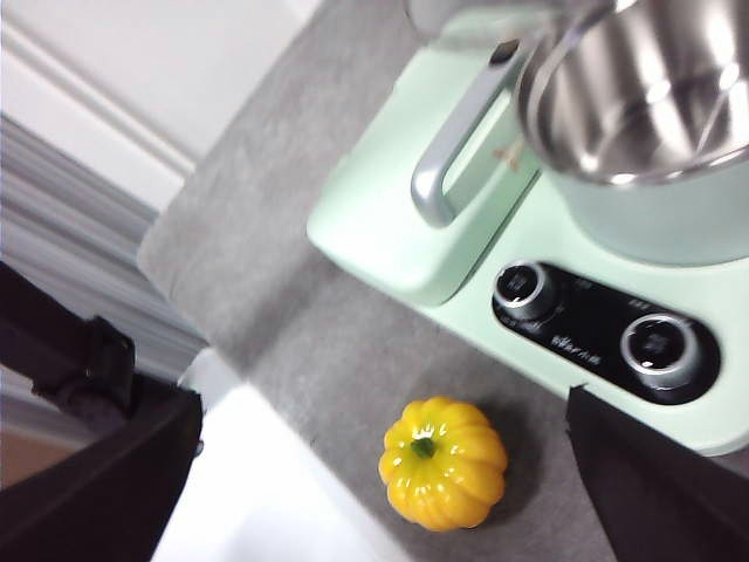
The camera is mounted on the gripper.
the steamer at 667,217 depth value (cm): 25.0
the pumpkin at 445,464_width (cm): 7.8
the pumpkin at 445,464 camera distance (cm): 31.8
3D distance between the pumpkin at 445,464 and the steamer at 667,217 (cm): 18.3
